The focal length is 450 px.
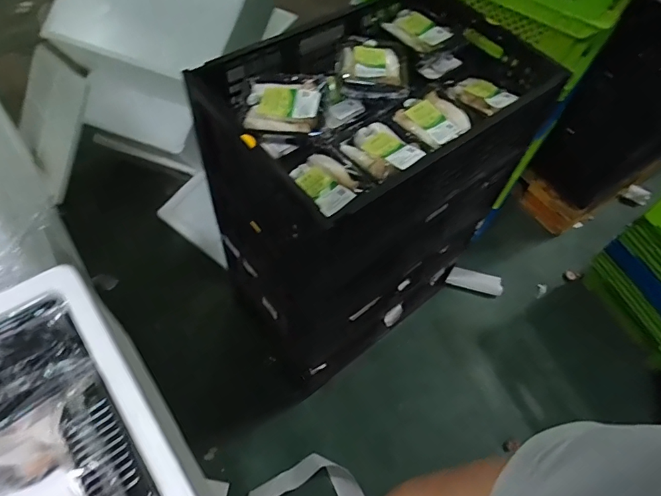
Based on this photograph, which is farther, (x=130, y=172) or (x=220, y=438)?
(x=130, y=172)

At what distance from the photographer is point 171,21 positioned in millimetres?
1274

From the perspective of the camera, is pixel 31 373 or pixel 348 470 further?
pixel 348 470

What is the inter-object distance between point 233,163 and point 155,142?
2.301 ft

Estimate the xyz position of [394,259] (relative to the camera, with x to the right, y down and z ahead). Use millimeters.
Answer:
(128, 22, 897)

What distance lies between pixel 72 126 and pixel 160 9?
445 mm

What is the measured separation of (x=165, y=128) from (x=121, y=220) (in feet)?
1.052

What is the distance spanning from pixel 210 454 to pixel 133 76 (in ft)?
3.649

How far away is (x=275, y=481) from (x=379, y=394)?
14.01 inches

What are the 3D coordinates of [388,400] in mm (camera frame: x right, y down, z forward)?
(161, 423, 1242)

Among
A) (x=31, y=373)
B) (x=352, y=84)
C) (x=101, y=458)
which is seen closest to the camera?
(x=101, y=458)

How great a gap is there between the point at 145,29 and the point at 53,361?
1179 millimetres

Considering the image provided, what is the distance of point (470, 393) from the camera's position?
1.289 meters

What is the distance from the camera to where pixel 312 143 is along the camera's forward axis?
2.585 ft

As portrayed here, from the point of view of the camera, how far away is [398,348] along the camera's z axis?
4.158ft

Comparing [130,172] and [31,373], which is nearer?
[31,373]

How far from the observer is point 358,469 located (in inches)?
47.16

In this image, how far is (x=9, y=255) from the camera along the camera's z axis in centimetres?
52.7

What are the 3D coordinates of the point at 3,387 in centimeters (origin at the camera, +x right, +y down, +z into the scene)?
(-28.0, 12.0, 38.4)

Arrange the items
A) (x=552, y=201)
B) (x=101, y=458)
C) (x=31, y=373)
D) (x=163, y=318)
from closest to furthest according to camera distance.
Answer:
(x=101, y=458) < (x=31, y=373) < (x=163, y=318) < (x=552, y=201)

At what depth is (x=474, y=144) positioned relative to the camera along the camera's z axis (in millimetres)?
851

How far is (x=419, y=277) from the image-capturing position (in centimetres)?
127.3

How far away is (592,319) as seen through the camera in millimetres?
1398
